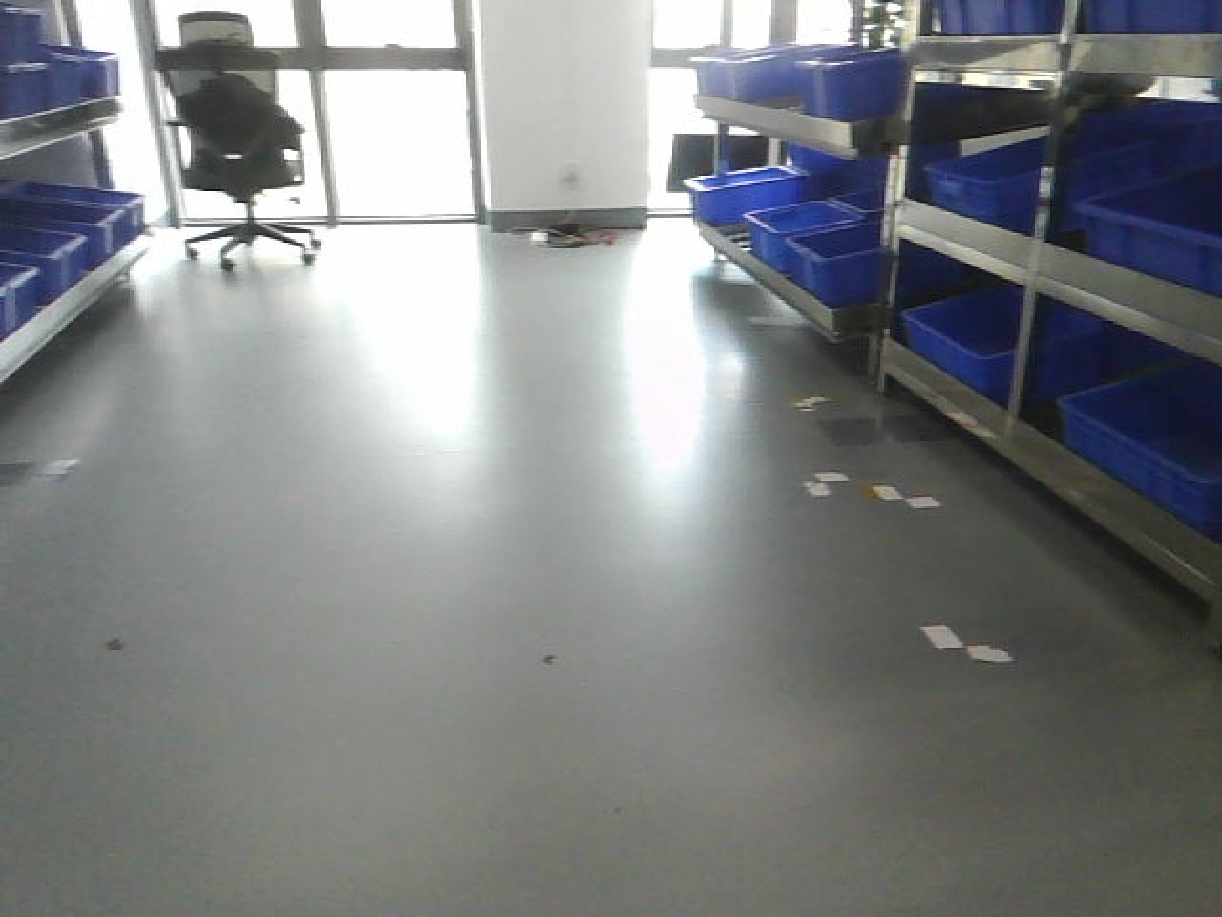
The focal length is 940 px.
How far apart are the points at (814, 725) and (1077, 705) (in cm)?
42.0
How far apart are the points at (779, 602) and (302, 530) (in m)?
1.044
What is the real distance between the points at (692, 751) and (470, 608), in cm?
56.4
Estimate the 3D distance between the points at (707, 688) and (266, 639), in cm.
79.1
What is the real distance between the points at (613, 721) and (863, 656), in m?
0.467
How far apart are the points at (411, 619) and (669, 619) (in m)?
0.473
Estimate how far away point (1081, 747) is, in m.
1.382
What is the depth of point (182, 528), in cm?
211.6
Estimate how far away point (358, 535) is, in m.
2.013
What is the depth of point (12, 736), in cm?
146.6
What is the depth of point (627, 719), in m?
1.479
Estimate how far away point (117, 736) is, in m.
1.443
